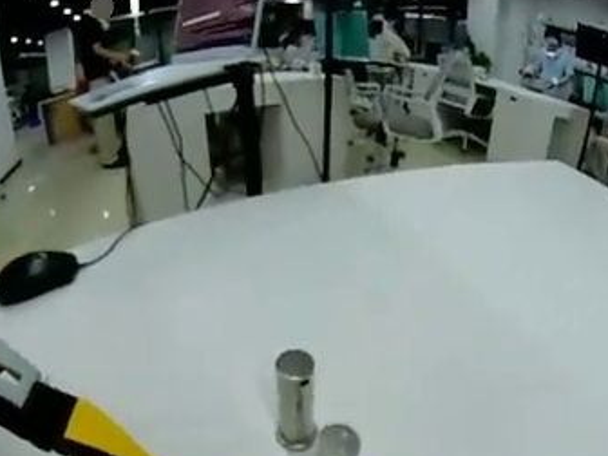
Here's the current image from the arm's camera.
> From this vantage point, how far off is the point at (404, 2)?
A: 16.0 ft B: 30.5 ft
A
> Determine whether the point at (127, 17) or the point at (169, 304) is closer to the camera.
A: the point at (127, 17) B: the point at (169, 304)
B
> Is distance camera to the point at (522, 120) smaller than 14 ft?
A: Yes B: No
A
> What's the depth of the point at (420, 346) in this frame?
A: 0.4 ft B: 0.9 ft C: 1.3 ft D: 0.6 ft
B
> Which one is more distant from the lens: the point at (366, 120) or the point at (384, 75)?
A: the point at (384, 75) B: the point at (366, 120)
A
